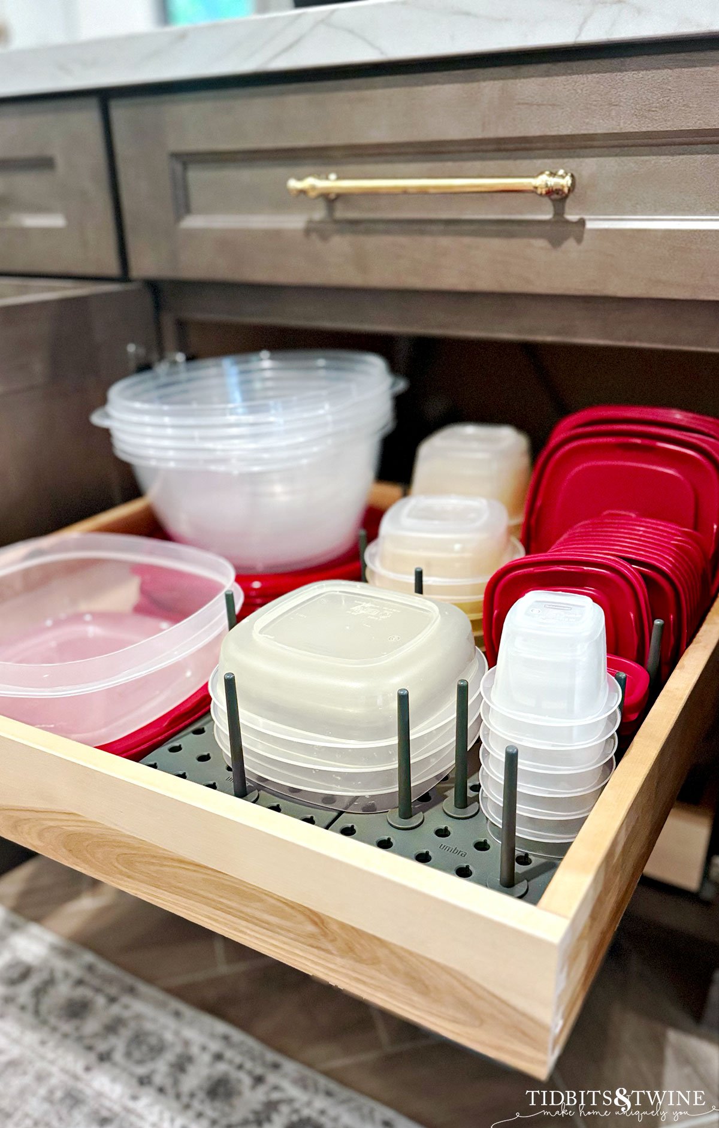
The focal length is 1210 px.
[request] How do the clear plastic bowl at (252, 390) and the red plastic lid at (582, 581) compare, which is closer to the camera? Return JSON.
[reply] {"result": "red plastic lid"}
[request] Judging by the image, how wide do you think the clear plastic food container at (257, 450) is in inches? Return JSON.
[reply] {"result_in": 9.2}
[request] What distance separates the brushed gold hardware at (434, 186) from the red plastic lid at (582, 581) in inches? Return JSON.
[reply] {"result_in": 13.8}
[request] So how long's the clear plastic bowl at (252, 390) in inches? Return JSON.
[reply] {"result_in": 11.0}
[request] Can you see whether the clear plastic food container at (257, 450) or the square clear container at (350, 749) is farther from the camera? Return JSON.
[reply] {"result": "clear plastic food container"}
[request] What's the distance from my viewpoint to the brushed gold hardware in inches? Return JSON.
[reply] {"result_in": 38.6}
